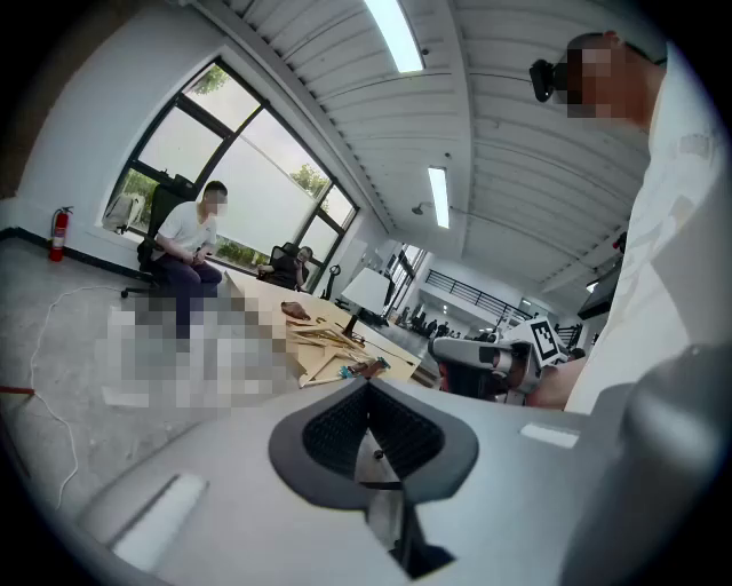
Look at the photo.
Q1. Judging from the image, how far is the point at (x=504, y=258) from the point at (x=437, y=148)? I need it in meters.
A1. Close to 2.46 m.

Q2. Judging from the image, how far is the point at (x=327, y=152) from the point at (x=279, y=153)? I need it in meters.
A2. Close to 0.68 m.

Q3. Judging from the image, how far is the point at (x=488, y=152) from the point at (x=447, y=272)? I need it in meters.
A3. Close to 3.25 m.

